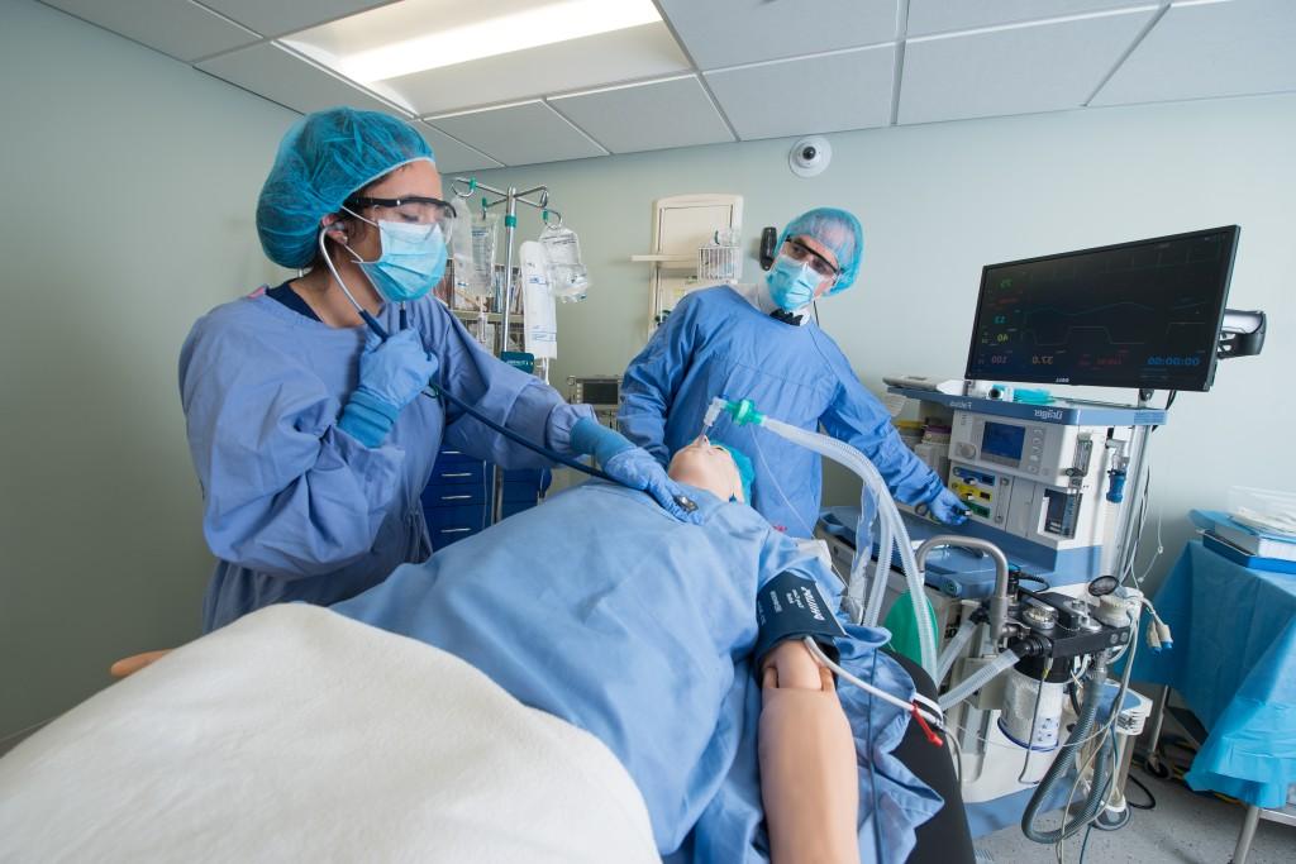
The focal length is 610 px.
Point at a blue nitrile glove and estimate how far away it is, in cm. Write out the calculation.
Location: (632, 467)
Edges: (576, 424), (700, 519)
Size in the image = √((700 - 576)² + (519 - 424)²) = 156 px
Actual size ≈ 20.5 cm
Depth = focal length · actual size / size in the image = 610 · 20.5 / 156 = 80.2 cm
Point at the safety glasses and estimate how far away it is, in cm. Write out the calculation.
Location: (406, 210)
Edges: (343, 203), (453, 215)
Size in the image = √((453 - 343)² + (215 - 203)²) = 111 px
Actual size ≈ 14.5 cm
Depth = focal length · actual size / size in the image = 610 · 14.5 / 111 = 79.7 cm
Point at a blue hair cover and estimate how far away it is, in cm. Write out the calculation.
Location: (327, 173)
Edges: (260, 235), (390, 115)
Size in the image = √((390 - 260)² + (235 - 115)²) = 177 px
Actual size ≈ 22.4 cm
Depth = focal length · actual size / size in the image = 610 · 22.4 / 177 = 77.2 cm
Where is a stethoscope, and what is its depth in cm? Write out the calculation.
Location: (462, 404)
Edges: (319, 247), (692, 510)
Size in the image = √((692 - 319)² + (510 - 247)²) = 456 px
Actual size ≈ 62.0 cm
Depth = focal length · actual size / size in the image = 610 · 62.0 / 456 = 82.9 cm
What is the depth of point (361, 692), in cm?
46.7
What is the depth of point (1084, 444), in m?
1.026
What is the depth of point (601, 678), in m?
0.535
